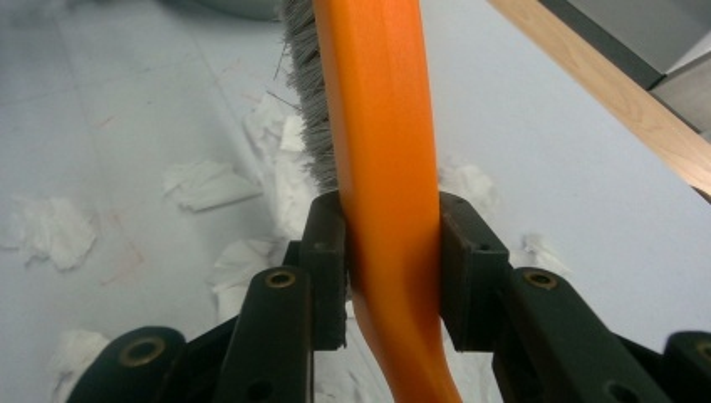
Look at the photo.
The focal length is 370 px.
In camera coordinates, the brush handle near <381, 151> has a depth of 3.2 inches.
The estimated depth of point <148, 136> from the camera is 9.8 inches.
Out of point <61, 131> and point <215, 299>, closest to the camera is point <215, 299>.
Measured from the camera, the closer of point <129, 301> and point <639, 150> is point <129, 301>.
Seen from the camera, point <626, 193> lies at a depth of 11.0 inches.
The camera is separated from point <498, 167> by 10.8 inches.
